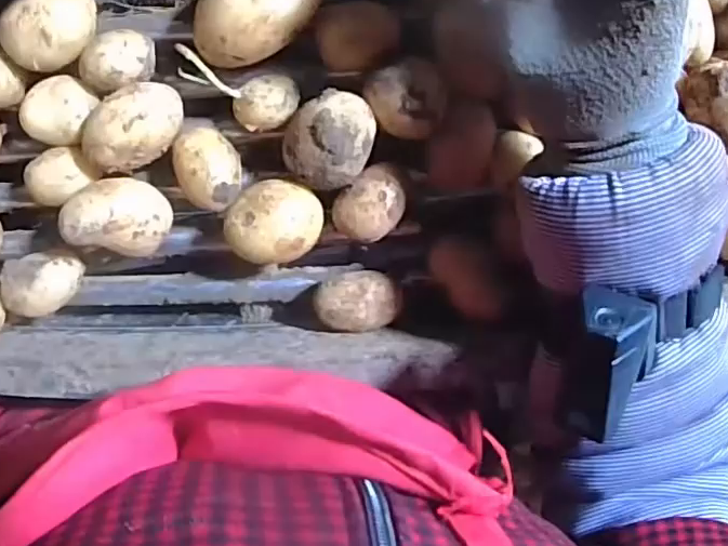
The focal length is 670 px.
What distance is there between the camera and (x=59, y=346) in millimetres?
353

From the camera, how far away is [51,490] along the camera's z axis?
171 mm

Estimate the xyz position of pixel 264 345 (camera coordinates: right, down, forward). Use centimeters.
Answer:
(-5.4, 4.0, 36.6)

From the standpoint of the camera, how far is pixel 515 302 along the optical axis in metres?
0.372

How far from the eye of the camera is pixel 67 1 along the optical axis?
1.019 ft

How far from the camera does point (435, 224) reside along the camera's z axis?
39.5 cm

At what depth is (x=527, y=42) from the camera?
267 millimetres

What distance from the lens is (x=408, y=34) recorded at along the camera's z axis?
339 mm

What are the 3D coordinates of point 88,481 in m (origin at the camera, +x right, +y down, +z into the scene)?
(-0.080, 0.067, 0.185)

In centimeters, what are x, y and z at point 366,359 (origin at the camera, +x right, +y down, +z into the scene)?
(0.2, 4.6, 35.4)

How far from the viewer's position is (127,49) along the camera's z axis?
0.319 meters

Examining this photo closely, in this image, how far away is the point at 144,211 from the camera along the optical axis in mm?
342
